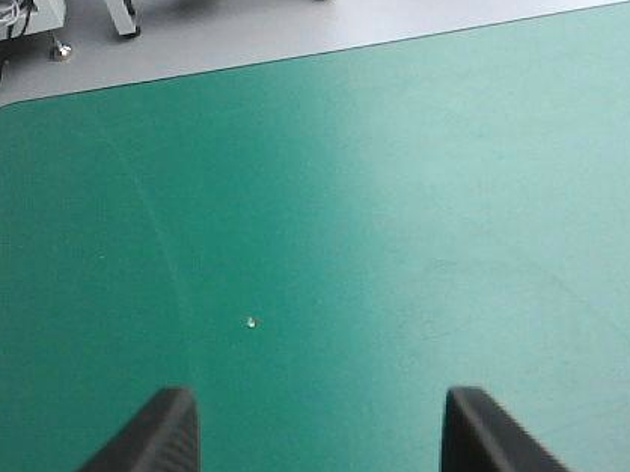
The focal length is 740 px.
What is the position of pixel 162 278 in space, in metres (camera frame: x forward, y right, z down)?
(0.474, -0.097, 0.027)

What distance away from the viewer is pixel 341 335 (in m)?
0.425

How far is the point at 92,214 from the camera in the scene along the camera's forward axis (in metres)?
0.523

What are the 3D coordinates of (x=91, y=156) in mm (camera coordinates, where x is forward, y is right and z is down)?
(565, -169, -60)

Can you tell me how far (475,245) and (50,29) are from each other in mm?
1966

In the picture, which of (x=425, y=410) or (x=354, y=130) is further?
(x=354, y=130)

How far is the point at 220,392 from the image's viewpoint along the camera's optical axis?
1.353 feet

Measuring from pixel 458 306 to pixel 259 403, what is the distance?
0.409 ft

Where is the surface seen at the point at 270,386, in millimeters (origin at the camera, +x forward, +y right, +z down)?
(410, -24, 83)

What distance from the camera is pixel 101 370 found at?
435 millimetres

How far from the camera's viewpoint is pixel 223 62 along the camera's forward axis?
1989 millimetres

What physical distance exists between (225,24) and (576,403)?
74.67 inches

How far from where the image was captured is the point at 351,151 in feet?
1.715

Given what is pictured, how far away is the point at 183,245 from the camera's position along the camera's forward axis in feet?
1.606

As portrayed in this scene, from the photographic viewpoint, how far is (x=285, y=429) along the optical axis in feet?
1.285

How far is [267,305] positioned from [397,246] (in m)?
0.088

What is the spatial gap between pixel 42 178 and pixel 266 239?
0.627 ft

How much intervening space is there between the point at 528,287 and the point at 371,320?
91 mm

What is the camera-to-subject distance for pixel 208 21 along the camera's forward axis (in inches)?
83.87
